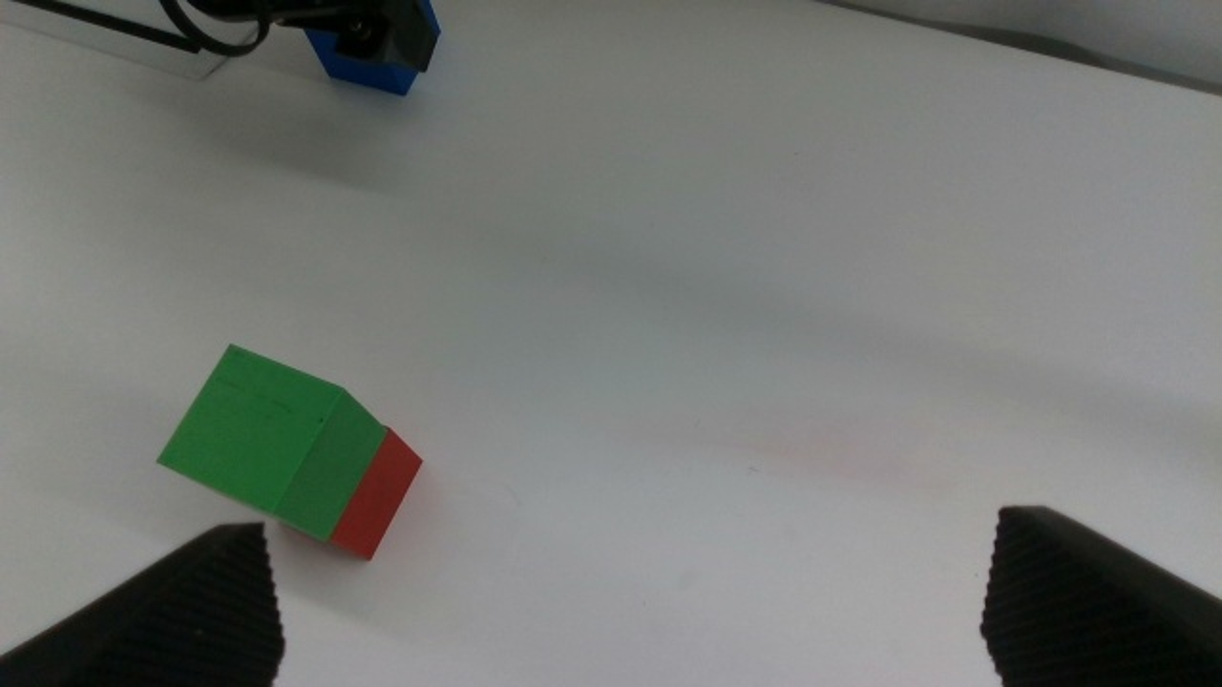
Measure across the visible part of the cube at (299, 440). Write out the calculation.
True size: about 4.9 cm
Endpoints: (265, 512), (327, 382)
Apparent size = sqrt((327 - 265)^2 + (512 - 382)^2) = 144 px
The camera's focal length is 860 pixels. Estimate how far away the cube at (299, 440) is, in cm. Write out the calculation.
Depth = focal length * true size / apparent size = 860 * 4.9 / 144 = 29.3 cm
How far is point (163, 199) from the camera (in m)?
0.487
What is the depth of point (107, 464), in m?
0.424
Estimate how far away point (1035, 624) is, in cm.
10.7
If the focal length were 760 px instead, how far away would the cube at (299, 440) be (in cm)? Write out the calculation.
Depth = focal length * true size / apparent size = 760 * 4.9 / 144 = 25.9 cm
